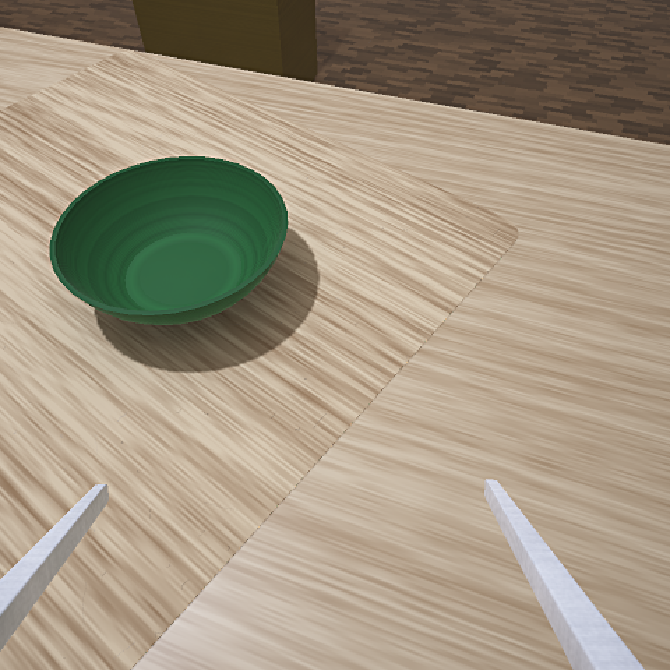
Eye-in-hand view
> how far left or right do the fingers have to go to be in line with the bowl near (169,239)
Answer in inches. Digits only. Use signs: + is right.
-3.8
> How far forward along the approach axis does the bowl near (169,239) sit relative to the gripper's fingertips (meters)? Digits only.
0.248
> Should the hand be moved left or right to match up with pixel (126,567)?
left
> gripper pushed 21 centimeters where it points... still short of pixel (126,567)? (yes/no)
No
